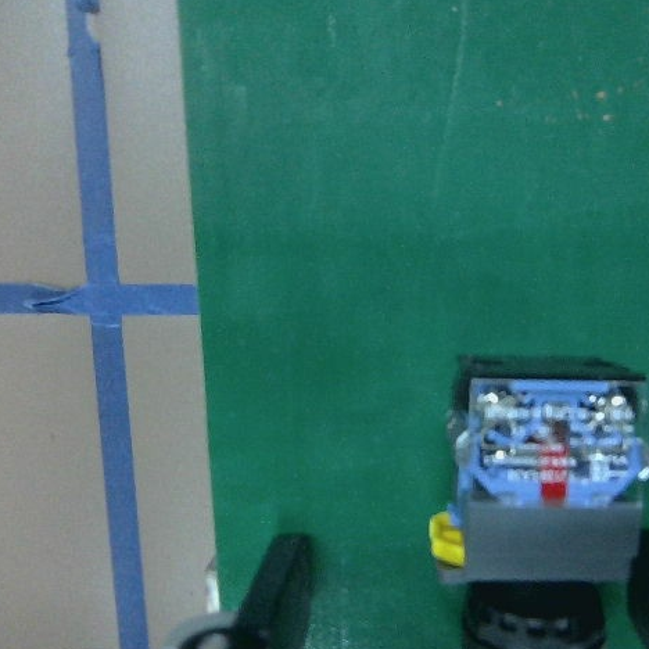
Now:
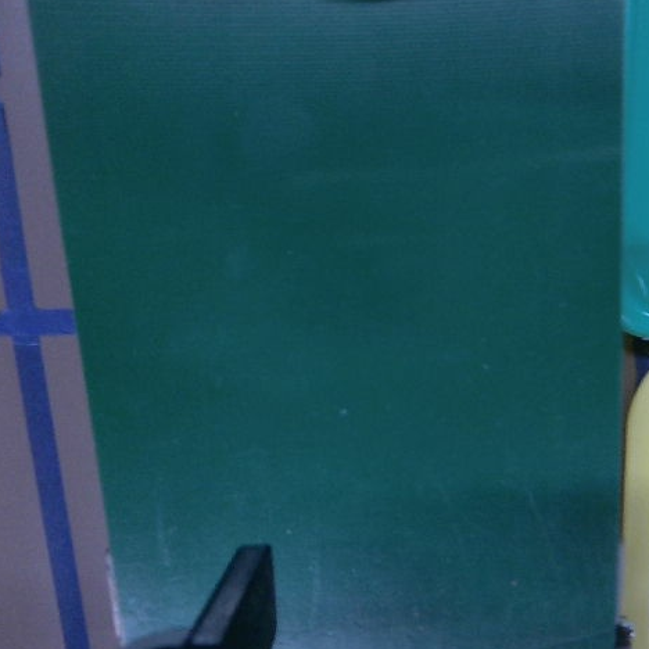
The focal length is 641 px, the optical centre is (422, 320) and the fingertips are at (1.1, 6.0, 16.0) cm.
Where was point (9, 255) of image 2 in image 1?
[93, 221]
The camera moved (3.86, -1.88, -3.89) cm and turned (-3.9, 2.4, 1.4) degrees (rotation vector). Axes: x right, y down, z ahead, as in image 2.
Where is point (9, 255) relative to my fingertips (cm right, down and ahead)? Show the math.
Same point in image 1: (93, 221)
Lens distortion: small
With the camera's turn undone = (93, 221) rotated by (3.9, -2.4, -1.4) degrees = (51, 182)
Disparity in y = 182 - 255 = -73 px
Pixels from centre = 182 - 320 = -138 px
Depth = (focal length · move down - pixels from centre · move ahead) / disparity = (641 · (-1.88) - (-138) · (-3.89)) / (-73) = (-1205.08 - 536.82) / (-73) = -1741.9 / (-73) = 23.9 cm
Right of the camera = (x - centre x) · depth / focal length = (9 - 422) · 23.9 / 641 = -15.4 cm
Down from the camera = (y - centre y) · depth / focal length = (255 - 320) · 23.9 / 641 = -2.4 cm
Offset = (right, down, depth) - fingertips = (-15.4, -2.4, 23.9) - (1.1, 6.0, 16.0) = (-16.5, -8.4, 7.9) cm
Is that point where the fingertips would close? no
